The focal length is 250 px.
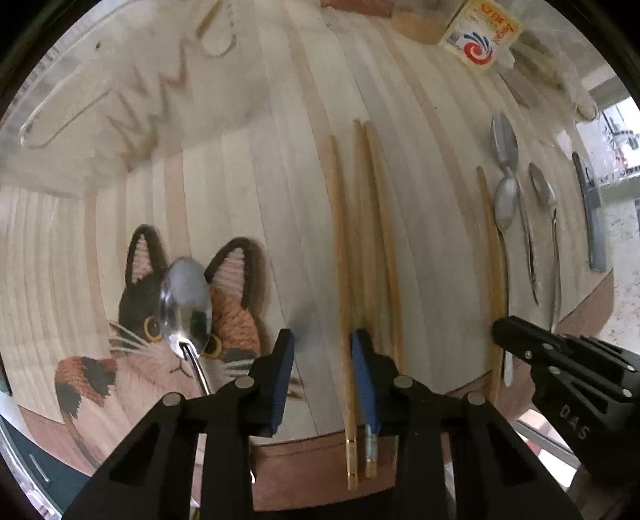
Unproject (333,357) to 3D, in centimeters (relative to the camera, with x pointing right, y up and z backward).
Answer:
(0.6, -4.8, -12.9)

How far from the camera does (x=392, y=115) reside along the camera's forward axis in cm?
13.7

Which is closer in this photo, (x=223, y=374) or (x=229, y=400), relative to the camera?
(x=229, y=400)

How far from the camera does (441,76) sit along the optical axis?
0.143m

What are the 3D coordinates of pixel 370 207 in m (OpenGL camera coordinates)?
(0.027, 0.035, -0.133)

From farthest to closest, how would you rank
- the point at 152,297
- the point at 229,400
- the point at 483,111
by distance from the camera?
the point at 483,111, the point at 152,297, the point at 229,400

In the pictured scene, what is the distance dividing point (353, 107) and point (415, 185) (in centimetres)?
6.5

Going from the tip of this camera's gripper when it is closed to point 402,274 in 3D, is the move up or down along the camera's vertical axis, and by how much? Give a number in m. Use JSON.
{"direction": "up", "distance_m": 0.033}

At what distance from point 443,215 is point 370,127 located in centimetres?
7.2

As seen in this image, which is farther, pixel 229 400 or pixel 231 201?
pixel 231 201

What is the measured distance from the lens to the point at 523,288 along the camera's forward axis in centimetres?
14.3

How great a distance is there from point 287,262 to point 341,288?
3.2 cm

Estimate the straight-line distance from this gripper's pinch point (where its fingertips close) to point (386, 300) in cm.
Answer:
4.0

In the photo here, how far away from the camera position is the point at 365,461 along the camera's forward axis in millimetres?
127

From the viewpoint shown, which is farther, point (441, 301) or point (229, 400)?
point (441, 301)

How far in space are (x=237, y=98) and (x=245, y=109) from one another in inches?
0.53

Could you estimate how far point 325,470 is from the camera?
12.6 cm

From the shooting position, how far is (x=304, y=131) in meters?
0.131

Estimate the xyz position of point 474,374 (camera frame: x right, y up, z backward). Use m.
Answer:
(0.106, -0.073, -0.137)

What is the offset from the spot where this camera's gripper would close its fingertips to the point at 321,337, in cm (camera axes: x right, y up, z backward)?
(0.0, -0.1, 0.1)

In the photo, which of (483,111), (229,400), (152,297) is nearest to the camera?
(229,400)

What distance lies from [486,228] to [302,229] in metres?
0.124

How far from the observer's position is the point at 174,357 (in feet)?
0.396

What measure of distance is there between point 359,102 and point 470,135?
0.089 meters

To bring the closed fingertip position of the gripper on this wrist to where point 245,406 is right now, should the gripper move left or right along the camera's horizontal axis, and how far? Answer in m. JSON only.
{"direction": "left", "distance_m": 0.025}

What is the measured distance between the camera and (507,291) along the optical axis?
14.1 centimetres

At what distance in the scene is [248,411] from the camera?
2.69 inches
